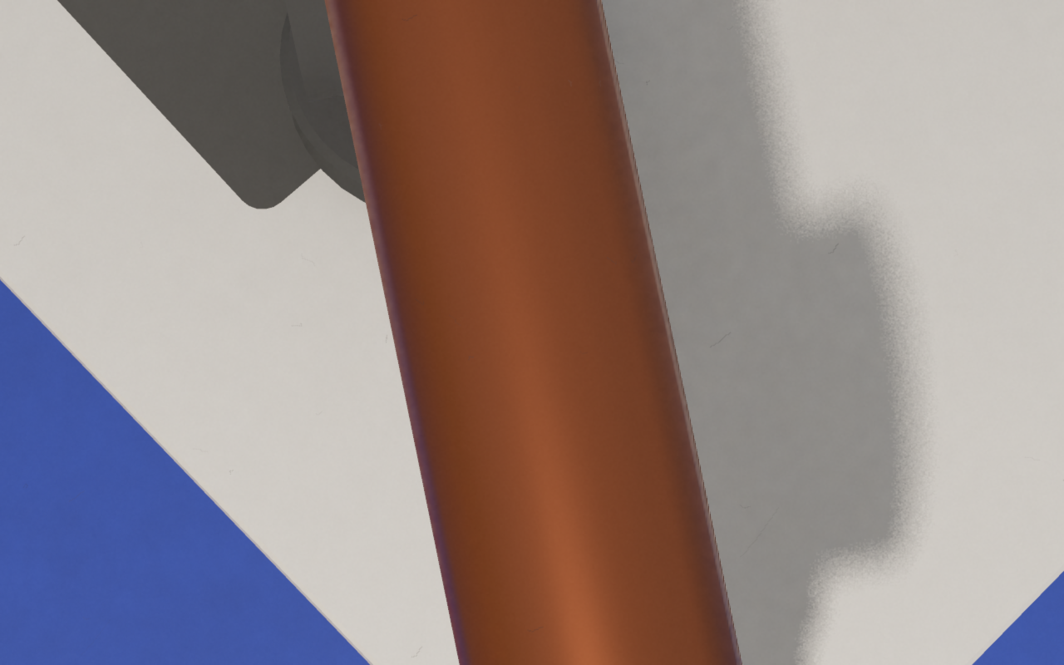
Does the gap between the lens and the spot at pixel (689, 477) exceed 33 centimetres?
yes
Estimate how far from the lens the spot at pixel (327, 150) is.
107.6 centimetres
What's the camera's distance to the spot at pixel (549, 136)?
69.1 centimetres
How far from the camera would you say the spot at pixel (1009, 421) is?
108.0 centimetres
